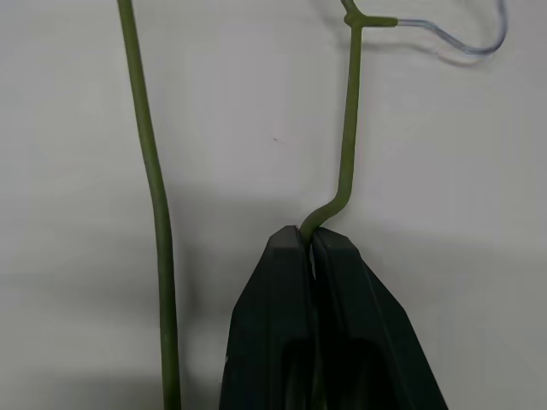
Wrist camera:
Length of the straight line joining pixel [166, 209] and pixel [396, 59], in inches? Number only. 3.5
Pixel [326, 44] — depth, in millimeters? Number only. 111
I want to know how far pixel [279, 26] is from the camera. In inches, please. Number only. 4.4
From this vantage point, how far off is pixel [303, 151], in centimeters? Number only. 10.5
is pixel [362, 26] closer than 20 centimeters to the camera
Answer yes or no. yes
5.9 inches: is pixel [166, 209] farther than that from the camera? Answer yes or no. no
